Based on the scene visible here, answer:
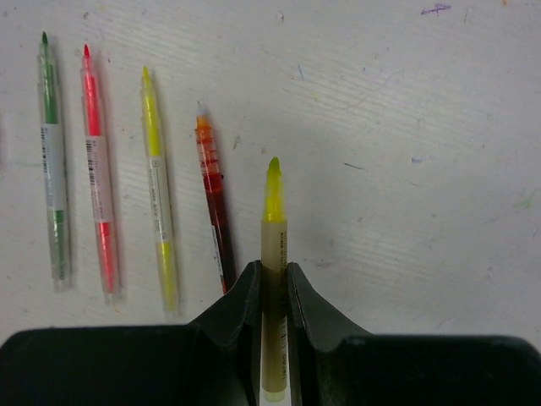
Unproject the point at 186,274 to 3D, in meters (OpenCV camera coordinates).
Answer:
(-0.054, 0.039, 0.198)

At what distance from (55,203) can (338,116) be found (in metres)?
0.164

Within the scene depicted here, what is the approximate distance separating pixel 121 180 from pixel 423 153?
0.543 feet

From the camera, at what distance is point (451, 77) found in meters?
0.162

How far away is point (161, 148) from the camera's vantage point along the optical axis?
17.7 centimetres

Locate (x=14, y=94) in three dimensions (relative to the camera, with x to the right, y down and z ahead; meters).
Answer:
(-0.145, -0.063, 0.181)

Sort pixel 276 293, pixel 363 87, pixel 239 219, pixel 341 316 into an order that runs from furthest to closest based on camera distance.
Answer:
pixel 239 219
pixel 363 87
pixel 276 293
pixel 341 316

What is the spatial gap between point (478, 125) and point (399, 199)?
53mm

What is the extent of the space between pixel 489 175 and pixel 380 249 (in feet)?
0.223

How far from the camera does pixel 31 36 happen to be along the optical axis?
0.174 meters

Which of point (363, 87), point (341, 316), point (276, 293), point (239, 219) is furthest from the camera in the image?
point (239, 219)

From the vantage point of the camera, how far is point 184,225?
19.0cm

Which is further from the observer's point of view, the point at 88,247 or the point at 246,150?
the point at 88,247

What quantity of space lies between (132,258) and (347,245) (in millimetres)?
127

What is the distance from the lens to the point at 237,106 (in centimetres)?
17.4

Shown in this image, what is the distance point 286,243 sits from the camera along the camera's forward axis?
0.456ft

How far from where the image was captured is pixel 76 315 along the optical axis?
0.691 ft

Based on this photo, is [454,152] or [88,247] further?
[88,247]

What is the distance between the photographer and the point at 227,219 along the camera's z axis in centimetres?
18.5

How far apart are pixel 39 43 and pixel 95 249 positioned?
11.6 cm

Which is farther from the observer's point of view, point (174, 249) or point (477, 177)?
point (174, 249)

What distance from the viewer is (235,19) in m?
0.164

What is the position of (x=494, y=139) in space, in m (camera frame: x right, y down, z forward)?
(0.111, -0.035, 0.167)
